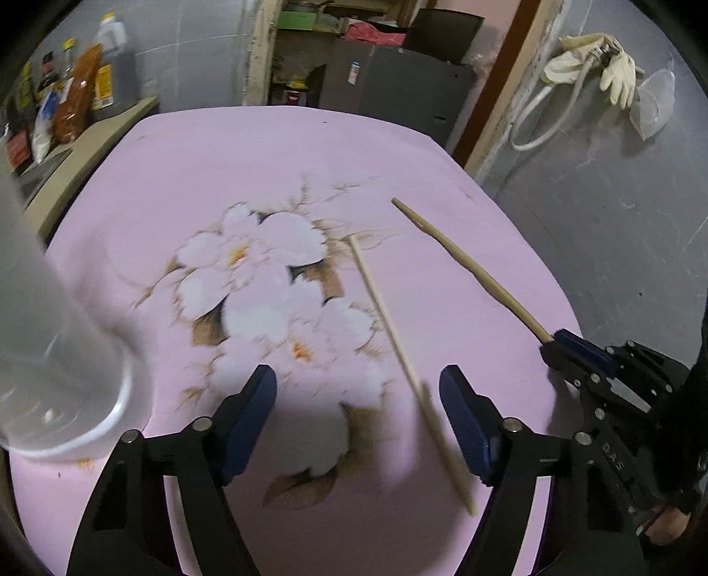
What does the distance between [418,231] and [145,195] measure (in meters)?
0.235

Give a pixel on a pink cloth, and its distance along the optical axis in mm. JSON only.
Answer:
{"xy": [186, 168], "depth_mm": 194}

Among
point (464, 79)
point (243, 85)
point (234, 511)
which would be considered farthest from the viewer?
point (464, 79)

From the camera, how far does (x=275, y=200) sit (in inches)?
7.51

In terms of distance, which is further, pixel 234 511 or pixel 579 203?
pixel 579 203

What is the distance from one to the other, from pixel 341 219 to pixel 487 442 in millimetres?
172

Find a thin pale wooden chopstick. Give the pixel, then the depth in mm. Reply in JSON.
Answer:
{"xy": [398, 346], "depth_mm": 149}

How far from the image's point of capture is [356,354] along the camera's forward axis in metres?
0.139

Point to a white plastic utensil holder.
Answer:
(48, 336)

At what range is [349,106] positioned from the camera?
883 millimetres

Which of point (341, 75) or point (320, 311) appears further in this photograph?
point (341, 75)

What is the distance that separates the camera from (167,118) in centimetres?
24.5

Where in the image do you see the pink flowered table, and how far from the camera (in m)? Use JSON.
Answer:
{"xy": [221, 150], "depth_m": 0.217}

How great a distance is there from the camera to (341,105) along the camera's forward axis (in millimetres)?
935

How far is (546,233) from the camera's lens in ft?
2.231

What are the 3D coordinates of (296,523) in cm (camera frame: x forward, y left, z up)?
(8.4, 2.5, -9.5)

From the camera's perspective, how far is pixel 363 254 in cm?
18.2

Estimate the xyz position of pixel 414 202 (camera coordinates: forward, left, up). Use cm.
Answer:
(23.2, -5.4, 8.8)

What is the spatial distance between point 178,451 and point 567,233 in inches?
35.50

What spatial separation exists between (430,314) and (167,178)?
24.6 cm

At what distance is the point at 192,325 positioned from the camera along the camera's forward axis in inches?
4.89
